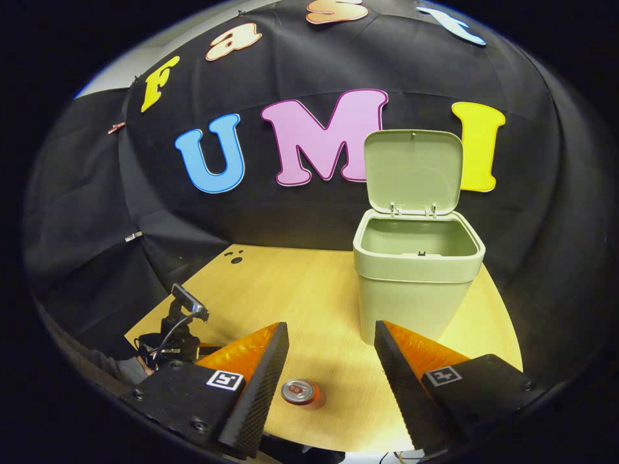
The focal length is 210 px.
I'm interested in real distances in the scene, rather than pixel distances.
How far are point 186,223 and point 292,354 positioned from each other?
0.817 m

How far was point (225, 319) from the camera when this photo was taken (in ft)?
1.678

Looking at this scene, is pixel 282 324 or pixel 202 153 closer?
pixel 282 324

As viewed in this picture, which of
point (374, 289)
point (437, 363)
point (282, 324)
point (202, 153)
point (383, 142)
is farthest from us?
point (202, 153)

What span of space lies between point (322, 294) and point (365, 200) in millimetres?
334

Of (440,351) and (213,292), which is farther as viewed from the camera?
(213,292)

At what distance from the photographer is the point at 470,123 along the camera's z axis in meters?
0.327

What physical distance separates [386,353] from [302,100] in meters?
0.594

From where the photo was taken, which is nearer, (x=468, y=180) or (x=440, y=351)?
(x=440, y=351)

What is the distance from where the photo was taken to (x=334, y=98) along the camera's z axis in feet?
1.374

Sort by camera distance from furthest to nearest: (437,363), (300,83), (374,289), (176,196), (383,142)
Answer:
(176,196)
(300,83)
(383,142)
(374,289)
(437,363)

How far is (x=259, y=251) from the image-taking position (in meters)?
0.892

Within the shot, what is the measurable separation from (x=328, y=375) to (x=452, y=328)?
30.1 centimetres

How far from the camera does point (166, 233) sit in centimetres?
82.8

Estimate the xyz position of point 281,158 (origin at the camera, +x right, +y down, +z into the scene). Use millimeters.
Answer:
(-85, -245, 571)

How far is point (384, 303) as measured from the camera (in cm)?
28.7

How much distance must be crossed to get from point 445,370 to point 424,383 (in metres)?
0.012

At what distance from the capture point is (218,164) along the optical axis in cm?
62.7

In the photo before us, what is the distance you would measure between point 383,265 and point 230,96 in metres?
0.666

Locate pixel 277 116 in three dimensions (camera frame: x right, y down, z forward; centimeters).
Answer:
(-9.5, -36.3, 48.7)

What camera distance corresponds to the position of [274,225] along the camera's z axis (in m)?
0.773

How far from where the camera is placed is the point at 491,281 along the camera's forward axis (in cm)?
42.9

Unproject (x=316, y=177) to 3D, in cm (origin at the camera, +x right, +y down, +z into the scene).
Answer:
(2.0, -17.9, 58.1)
